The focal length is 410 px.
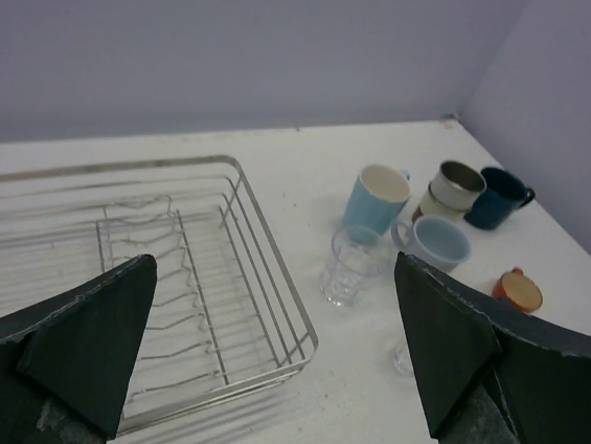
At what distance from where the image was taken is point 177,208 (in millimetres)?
625

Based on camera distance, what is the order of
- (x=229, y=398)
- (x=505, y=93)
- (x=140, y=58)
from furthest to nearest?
(x=505, y=93) → (x=140, y=58) → (x=229, y=398)

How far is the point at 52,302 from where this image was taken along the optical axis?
0.330 ft

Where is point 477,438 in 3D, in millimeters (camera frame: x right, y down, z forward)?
(38, 45, 85)

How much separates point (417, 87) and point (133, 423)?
0.872 meters

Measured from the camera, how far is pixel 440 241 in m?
0.605

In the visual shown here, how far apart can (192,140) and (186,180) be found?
0.110 metres

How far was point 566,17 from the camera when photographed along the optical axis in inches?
31.86

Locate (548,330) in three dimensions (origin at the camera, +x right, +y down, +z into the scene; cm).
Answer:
(5.0, 2.2, 8.1)

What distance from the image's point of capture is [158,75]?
0.681 metres

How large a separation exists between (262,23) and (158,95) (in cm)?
21.8

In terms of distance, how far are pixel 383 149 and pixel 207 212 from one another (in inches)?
16.43

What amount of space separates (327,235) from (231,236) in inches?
6.09

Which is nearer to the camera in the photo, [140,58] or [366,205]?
[366,205]

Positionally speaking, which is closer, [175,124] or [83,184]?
[83,184]

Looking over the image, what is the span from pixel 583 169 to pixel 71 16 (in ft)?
3.132

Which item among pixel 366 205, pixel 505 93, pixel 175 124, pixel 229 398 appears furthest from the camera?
pixel 505 93

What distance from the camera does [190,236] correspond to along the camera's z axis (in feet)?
1.956

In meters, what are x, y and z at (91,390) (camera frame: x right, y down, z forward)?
(-0.051, 0.042, 0.102)

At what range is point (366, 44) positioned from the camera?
79.7 centimetres

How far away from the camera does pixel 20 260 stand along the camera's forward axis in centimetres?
51.0

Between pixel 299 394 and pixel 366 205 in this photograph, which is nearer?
pixel 299 394

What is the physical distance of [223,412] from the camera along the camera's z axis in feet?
1.465
